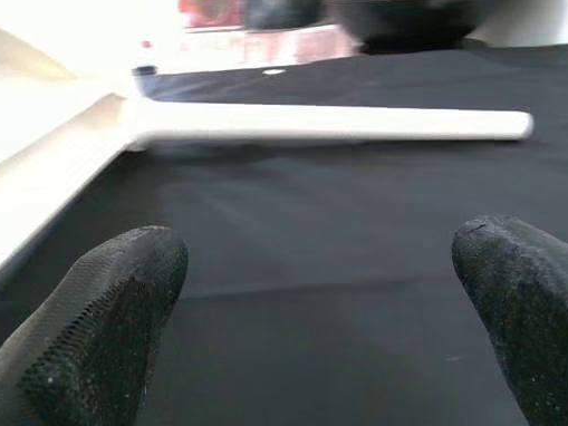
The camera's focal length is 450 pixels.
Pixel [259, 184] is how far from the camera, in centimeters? About 37.3 cm.
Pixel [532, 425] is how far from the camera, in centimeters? About 7.7 cm.
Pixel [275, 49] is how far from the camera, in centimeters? About 91.0 cm.
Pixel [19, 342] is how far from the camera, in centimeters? About 6.1 cm.
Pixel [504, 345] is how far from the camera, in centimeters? About 8.4 cm.
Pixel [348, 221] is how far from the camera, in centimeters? About 31.6 cm.
